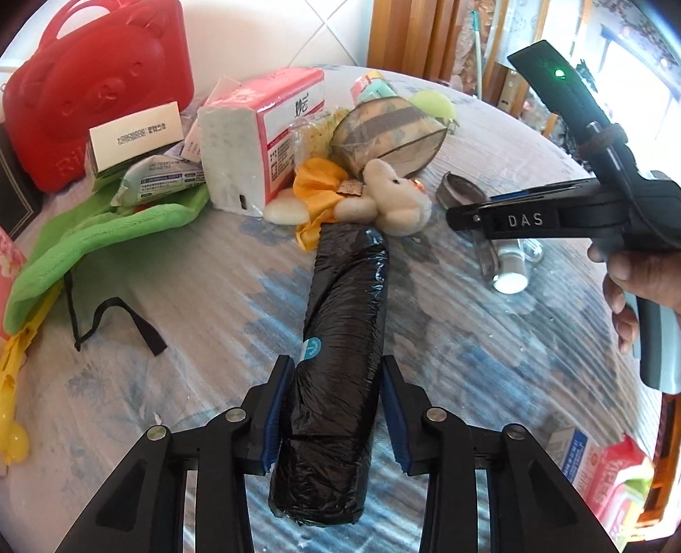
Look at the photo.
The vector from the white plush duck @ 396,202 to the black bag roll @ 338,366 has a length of 4.2 in.
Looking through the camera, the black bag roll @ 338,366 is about 3.9 in away.
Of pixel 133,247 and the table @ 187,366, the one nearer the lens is the table @ 187,366.
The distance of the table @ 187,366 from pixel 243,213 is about 4.7 in.
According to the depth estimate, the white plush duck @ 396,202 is 6.4 in from the camera.
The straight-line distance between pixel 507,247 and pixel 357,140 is 5.1 in.
